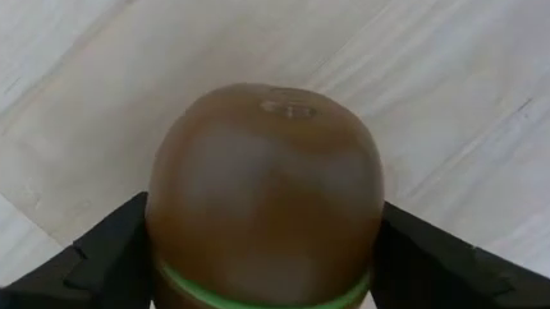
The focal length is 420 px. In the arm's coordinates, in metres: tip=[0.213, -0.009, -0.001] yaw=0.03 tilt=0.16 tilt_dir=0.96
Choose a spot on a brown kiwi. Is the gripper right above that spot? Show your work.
Brown kiwi: at (264, 236)
Spot straight below the gripper: (267, 217)
Gap right in the image ~ -0.007 m
Gap up in the image ~ 0.010 m, ignoring height (the point only appears below the landing spot because of the viewpoint)
Image right, in the arm's axes = (cos(yaw), sin(yaw)) = (cos(0.03), sin(0.03)) = (1.000, 0.030)
Image up, in the arm's axes = (-sin(yaw), cos(yaw)) = (-0.030, 1.000)
Move = gap right * image right + gap up * image up = -0.007 * (1.000, 0.030) + 0.010 * (-0.030, 1.000) = (-0.007, 0.010) m
New position = tip + move = (0.213, -0.009) + (-0.007, 0.010) = (0.206, 0.001) m
Distance to move = sqrt((-0.007)**2 + 0.010**2) = 0.012 m
Lined up (within 0.02 m)? 0.012 < 0.02, so yes
